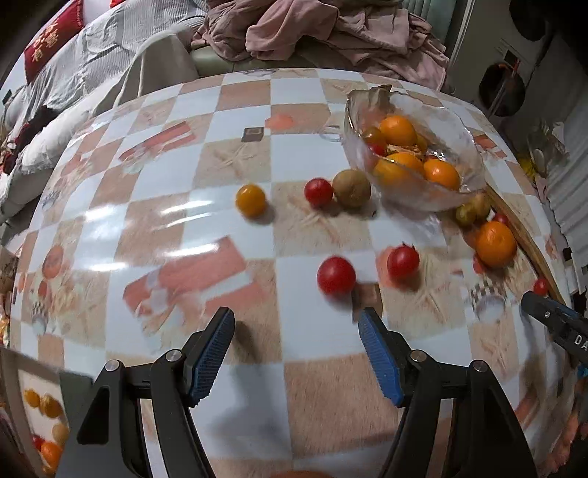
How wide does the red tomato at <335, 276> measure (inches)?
0.8in
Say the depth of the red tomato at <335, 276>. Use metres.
0.119m
